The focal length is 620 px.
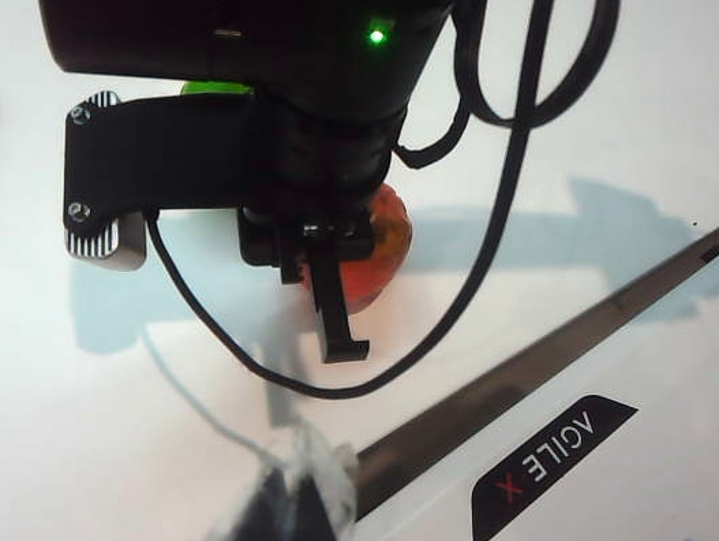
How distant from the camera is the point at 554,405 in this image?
0.398 m

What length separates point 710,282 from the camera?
0.488 metres

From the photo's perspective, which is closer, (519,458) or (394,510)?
(394,510)

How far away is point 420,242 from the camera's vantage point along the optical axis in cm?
42.6

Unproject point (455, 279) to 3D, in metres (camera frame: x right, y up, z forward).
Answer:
(0.064, -0.006, 0.417)

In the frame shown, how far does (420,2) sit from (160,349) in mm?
251

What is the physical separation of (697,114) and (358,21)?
1.773 ft

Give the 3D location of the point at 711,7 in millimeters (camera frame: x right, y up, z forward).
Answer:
(395, 295, 696)

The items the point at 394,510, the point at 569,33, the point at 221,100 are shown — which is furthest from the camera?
the point at 569,33

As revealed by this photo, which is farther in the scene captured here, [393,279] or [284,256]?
[393,279]

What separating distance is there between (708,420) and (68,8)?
0.440m

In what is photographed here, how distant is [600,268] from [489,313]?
10.6 cm

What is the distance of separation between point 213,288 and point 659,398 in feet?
0.984

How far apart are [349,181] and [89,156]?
0.101 meters

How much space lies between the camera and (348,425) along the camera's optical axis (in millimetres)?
350

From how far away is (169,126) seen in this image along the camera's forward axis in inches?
9.43

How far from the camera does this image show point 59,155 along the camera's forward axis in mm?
385

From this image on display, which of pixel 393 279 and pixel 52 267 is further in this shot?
pixel 393 279

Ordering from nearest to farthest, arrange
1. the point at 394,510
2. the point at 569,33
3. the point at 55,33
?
the point at 55,33
the point at 394,510
the point at 569,33

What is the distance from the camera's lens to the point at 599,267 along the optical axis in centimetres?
45.8

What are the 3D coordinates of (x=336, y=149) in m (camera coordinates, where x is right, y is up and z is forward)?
(-0.008, 0.041, 0.211)

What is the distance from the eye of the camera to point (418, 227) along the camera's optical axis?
0.432 m

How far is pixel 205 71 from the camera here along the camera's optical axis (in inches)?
6.48
